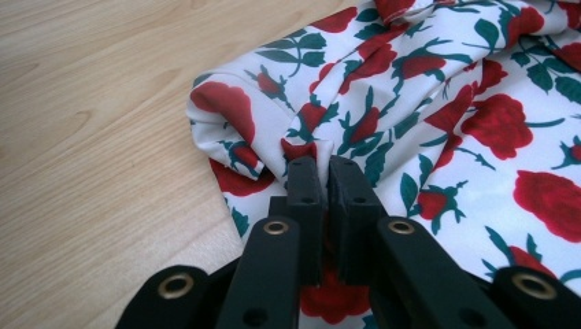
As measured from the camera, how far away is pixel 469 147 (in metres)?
0.122

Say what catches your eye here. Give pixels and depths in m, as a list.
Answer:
- cloth (446, 103): 0.121 m

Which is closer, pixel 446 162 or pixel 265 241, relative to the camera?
pixel 265 241

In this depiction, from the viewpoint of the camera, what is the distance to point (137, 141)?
14.0 cm

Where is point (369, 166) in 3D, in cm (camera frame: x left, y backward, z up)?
(-2.7, -10.1, 0.0)

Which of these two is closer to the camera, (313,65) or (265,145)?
(265,145)

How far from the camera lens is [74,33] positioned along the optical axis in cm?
19.4

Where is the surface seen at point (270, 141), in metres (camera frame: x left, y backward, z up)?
(0.007, -0.098, 0.008)

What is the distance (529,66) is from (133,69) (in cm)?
20.7

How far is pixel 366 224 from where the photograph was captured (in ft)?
0.248

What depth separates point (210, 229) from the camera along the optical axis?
0.114 m

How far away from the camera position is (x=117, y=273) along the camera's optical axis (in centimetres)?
10.7

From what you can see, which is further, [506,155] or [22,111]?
[22,111]

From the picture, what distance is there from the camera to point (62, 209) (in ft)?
0.404

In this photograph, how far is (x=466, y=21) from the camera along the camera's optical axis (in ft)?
0.411

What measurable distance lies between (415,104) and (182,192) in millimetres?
100

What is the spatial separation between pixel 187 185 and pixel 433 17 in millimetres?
129

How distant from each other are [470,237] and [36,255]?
0.517 feet
